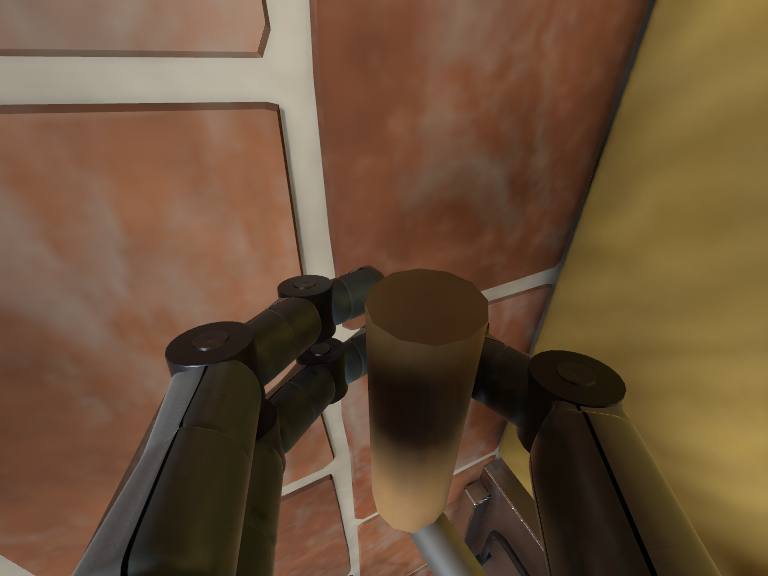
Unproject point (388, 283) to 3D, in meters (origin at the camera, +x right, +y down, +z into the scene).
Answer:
(0.001, -0.001, 0.081)

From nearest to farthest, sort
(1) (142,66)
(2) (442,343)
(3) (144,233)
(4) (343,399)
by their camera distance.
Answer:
(2) (442,343), (1) (142,66), (3) (144,233), (4) (343,399)

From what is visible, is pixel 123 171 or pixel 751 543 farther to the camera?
pixel 751 543

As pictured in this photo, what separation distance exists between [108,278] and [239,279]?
5.3cm

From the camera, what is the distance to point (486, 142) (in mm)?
203

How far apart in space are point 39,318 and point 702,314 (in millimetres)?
340

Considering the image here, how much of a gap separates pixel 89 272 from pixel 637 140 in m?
0.301

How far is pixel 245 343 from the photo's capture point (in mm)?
75

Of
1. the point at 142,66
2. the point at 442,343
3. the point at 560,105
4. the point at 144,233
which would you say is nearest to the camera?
the point at 442,343

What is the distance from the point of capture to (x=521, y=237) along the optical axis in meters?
0.262

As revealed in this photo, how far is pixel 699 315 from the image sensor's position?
21.0 centimetres

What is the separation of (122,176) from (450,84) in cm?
15.1

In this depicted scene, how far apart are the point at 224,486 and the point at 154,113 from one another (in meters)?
0.139

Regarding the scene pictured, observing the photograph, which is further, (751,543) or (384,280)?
(751,543)

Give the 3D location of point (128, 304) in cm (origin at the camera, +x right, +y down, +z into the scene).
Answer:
(-11.8, 0.8, 16.3)

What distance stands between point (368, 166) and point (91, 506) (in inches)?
10.42

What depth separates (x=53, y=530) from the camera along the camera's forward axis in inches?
8.47

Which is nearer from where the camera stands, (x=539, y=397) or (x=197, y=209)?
(x=539, y=397)

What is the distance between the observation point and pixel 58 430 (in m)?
0.181

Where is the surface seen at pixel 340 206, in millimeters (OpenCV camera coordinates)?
(-23, -43, 184)

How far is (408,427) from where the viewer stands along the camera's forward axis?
82mm

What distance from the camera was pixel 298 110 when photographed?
0.155 m

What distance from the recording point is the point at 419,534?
4.50 inches
